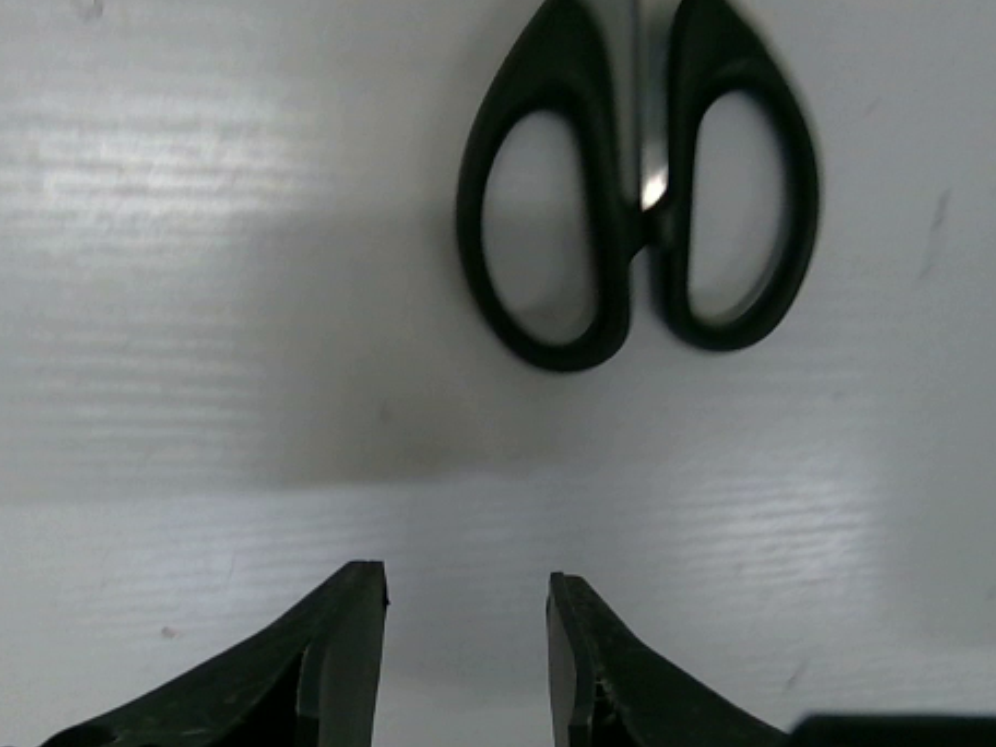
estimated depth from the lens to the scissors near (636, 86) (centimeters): 14
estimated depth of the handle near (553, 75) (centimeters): 14
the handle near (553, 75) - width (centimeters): 3
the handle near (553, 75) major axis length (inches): 2
